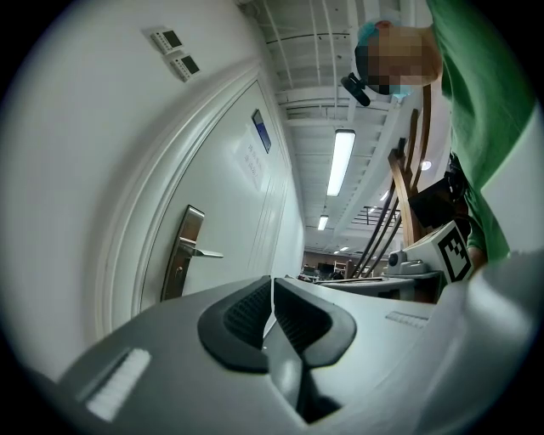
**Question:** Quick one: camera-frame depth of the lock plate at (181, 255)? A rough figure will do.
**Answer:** Approx. 31 cm

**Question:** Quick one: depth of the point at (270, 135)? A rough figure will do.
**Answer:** Approx. 77 cm

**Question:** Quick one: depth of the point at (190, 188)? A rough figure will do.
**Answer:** Approx. 33 cm

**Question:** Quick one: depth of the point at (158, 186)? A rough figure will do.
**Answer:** Approx. 23 cm

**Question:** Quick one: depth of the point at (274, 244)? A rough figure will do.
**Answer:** Approx. 104 cm

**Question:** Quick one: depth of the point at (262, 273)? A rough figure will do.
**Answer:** Approx. 88 cm

